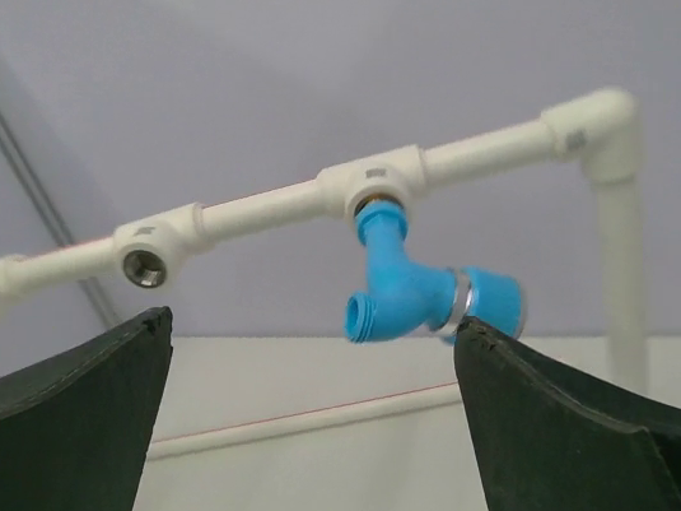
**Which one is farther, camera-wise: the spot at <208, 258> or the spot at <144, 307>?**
spot at <144, 307>

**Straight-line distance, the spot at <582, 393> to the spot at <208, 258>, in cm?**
83.2

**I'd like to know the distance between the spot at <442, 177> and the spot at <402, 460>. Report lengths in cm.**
40.6

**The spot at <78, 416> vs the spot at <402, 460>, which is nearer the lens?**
spot at <78, 416>

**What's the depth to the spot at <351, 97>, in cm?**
62.9

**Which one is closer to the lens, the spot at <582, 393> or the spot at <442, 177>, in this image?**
spot at <582, 393>

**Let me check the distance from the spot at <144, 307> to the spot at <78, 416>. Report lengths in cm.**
99.2

